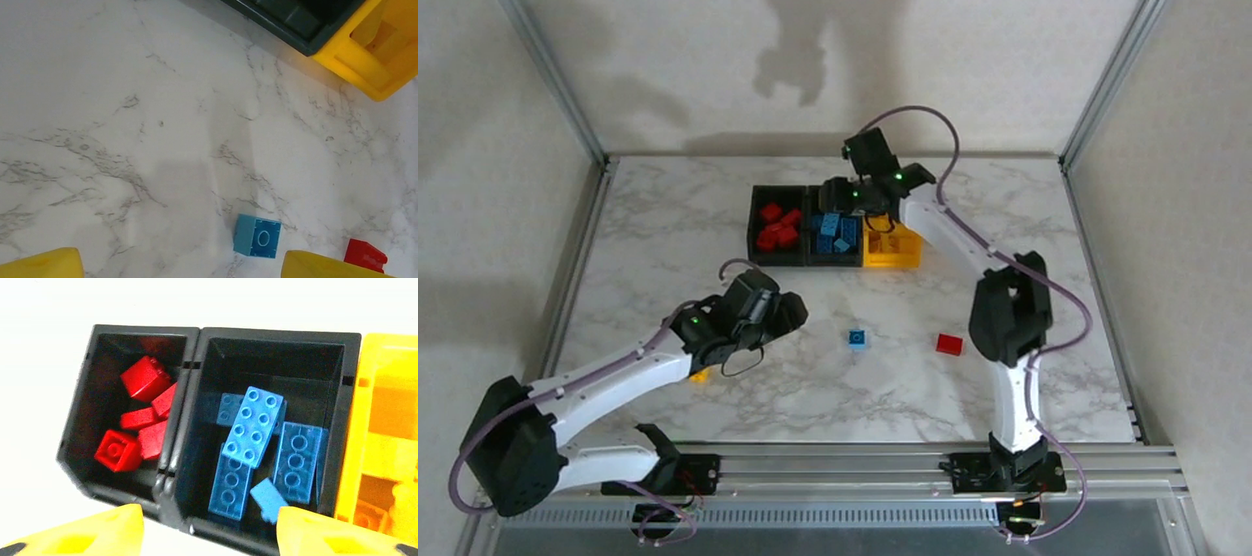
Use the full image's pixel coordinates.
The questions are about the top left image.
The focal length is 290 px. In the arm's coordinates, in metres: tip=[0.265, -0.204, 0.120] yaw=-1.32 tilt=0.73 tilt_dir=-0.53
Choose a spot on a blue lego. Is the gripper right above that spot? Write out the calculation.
Blue lego: at (258, 236)
Spot straight below the gripper: (92, 215)
Offset right in the image ≈ 0.126 m
Offset up in the image ≈ -0.024 m
Image right, in the arm's axes = (cos(yaw), sin(yaw)) = (cos(-1.32), sin(-1.32)) = (0.248, -0.969)
Image up, in the arm's axes = (-sin(yaw), cos(yaw)) = (0.969, 0.248)
Move = offset right × image right + offset up × image up = 0.126 × (0.248, -0.969) + (-0.024) × (0.969, 0.248) = (0.008, -0.128) m
Target = tip + move = (0.265, -0.204) + (0.008, -0.128) = (0.273, -0.332) m
Distance to move = √(0.008² + (-0.128)²) = 0.128 m
Lined up (within 0.02 m)? 0.128 ≥ 0.02, so no
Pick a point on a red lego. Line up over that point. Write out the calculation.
Red lego: at (364, 256)
Spot straight below the gripper: (92, 215)
Offset right in the image ≈ 0.295 m
Offset up in the image ≈ -0.066 m
Image right, in the arm's axes = (cos(yaw), sin(yaw)) = (cos(-1.32), sin(-1.32)) = (0.248, -0.969)
Image up, in the arm's axes = (-sin(yaw), cos(yaw)) = (0.969, 0.248)
Move = offset right × image right + offset up × image up = 0.295 × (0.248, -0.969) + (-0.066) × (0.969, 0.248) = (0.009, -0.302) m
Target = tip + move = (0.265, -0.204) + (0.009, -0.302) = (0.274, -0.506) m
Distance to move = √(0.009² + (-0.302)²) = 0.302 m
Lined up to begin with (within 0.02 m)? 0.302 ≥ 0.02, so no
